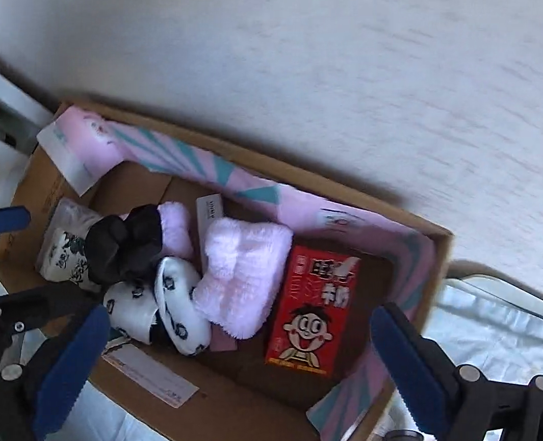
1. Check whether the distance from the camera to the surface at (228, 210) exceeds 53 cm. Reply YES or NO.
NO
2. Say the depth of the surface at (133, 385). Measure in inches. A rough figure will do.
I'd say 6 in.
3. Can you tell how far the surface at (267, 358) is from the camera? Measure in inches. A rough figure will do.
7 in from the camera.
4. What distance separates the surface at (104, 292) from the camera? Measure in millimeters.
That's 195 mm.
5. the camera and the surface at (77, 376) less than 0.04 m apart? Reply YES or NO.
NO
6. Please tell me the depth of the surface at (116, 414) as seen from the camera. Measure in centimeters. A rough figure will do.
I'd say 21 cm.
